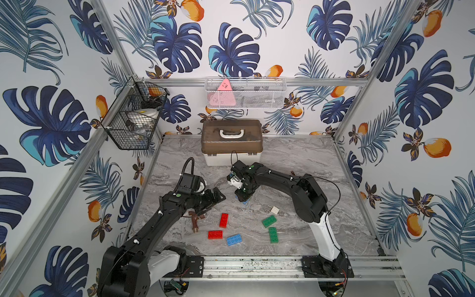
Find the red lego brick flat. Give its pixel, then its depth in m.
(212, 234), 0.832 m
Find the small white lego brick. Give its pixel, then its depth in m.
(274, 210), 0.904 m
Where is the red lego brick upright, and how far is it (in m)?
(223, 221), 0.867 m
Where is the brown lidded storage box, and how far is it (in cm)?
(219, 146), 97.2 cm
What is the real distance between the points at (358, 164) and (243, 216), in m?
0.718
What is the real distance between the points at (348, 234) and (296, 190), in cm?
51.6
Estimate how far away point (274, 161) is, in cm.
110.2
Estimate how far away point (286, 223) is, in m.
0.880
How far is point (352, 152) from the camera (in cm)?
110.7
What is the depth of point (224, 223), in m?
0.855
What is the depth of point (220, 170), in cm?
107.1
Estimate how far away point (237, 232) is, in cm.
85.3
